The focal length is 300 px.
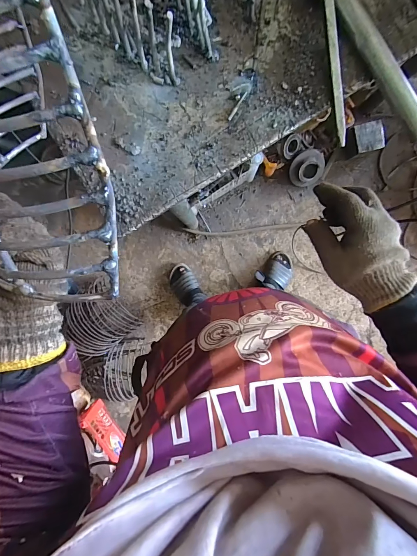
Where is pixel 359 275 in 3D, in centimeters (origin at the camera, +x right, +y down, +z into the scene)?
(16.7, -0.3, 33.5)

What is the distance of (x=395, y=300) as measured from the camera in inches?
12.63

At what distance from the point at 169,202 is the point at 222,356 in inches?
7.53

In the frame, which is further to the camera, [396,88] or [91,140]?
[396,88]

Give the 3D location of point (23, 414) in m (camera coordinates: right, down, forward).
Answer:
(-0.144, 0.106, 0.235)

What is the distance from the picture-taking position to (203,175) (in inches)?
13.73

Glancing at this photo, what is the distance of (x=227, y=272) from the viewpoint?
1257mm

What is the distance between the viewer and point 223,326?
288mm

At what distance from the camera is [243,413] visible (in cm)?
22.9

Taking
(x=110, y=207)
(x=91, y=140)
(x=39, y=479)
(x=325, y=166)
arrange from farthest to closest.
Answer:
(x=325, y=166), (x=39, y=479), (x=110, y=207), (x=91, y=140)

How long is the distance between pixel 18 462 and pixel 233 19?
0.480m

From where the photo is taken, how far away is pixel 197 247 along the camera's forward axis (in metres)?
1.245

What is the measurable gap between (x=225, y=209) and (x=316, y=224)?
0.881 metres

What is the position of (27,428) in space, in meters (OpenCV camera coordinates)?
(-0.142, 0.118, 0.237)

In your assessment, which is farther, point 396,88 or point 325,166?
point 325,166

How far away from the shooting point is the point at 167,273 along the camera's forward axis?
1266mm

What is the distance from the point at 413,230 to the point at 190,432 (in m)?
1.320

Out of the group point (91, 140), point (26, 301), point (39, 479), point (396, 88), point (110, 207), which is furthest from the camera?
point (396, 88)

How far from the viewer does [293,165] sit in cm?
113.2

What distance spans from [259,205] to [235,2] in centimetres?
89.7

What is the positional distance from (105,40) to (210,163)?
179 millimetres

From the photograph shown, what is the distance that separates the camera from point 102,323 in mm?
1157

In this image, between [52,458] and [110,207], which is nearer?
[110,207]
